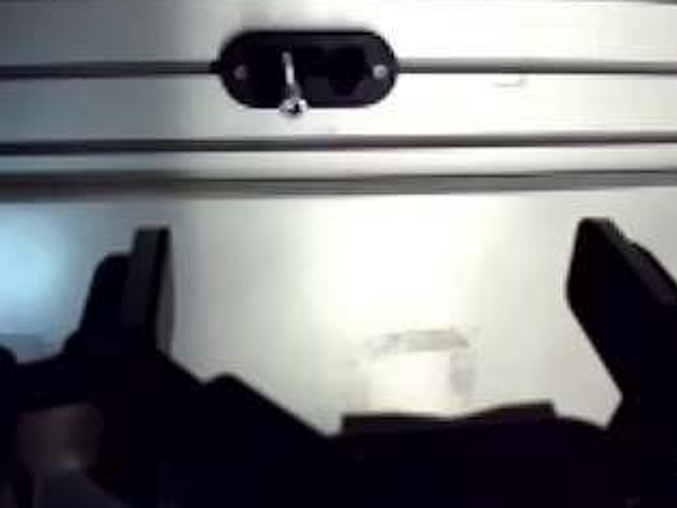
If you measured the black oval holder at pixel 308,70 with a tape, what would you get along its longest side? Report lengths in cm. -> 11 cm
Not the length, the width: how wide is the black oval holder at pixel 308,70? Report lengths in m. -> 0.04 m
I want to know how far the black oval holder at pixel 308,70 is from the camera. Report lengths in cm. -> 48 cm
